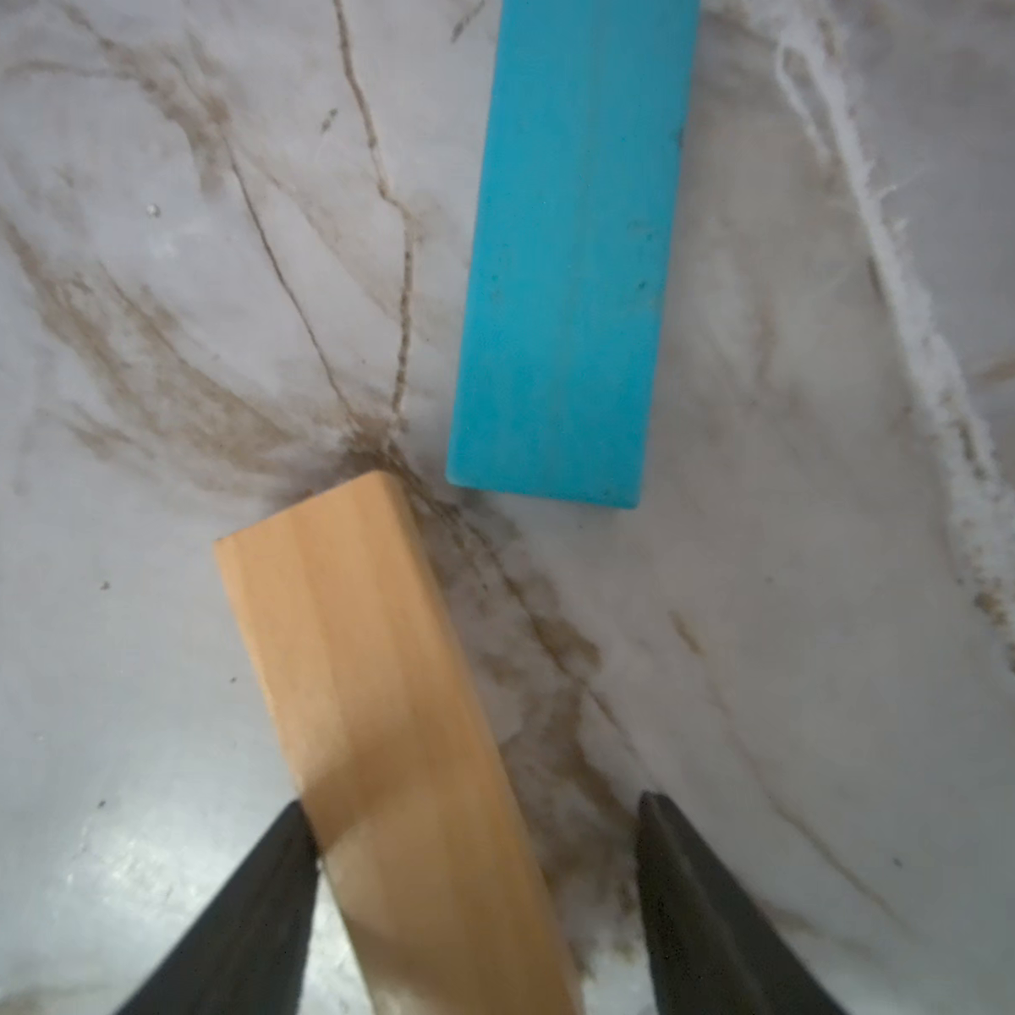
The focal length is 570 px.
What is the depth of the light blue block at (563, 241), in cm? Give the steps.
Real span ≈ 2.8 cm
Edge pixels: (475, 231), (667, 254)
Span in pixels = √((667 - 475)² + (254 - 231)²) = 193 px
Distance = focal length · real span / span in pixels = 570 · 2.8 / 193 = 8.3 cm
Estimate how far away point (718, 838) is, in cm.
9.6
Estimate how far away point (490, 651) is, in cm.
9.9
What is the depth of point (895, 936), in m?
0.094
